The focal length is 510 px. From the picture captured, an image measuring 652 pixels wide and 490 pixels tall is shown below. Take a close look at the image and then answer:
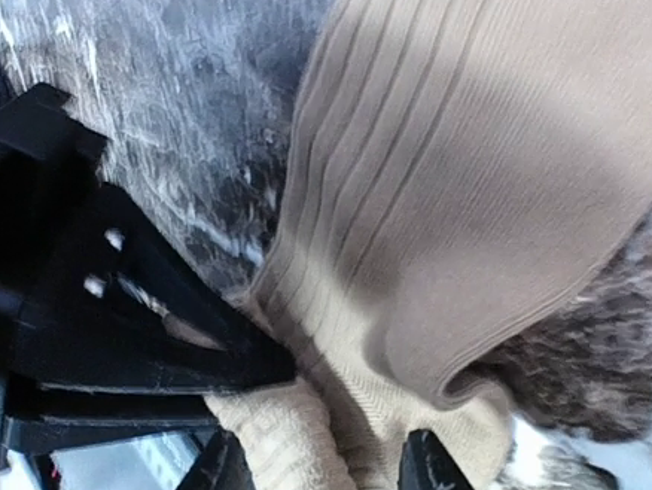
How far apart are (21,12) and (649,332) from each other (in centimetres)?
38.8

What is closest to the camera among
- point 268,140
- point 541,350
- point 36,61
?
point 541,350

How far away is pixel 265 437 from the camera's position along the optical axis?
0.423 feet

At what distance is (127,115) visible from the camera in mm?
199

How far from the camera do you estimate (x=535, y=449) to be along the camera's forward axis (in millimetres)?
105

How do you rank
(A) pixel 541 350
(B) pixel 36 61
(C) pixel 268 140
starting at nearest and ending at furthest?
(A) pixel 541 350, (C) pixel 268 140, (B) pixel 36 61

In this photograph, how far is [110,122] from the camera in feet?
0.696

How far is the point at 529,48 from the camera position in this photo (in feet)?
0.282

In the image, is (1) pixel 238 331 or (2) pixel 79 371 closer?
(2) pixel 79 371

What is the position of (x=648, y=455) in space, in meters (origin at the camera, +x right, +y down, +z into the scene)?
(0.067, 0.045, 0.086)

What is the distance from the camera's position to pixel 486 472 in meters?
0.113

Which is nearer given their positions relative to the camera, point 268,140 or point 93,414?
point 93,414

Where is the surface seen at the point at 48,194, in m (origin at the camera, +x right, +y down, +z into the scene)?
(-0.067, -0.012, 0.111)

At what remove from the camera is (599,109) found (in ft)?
0.263

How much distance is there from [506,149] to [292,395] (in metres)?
0.085

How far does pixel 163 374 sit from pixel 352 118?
7.5cm

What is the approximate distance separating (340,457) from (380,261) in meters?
0.053

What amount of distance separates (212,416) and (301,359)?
31 millimetres

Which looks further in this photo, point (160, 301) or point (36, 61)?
point (36, 61)

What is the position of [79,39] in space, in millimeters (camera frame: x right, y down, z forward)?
(-125, -102, 222)

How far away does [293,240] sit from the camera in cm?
14.0

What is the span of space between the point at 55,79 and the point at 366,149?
22.9 centimetres

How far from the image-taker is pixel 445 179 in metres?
0.103
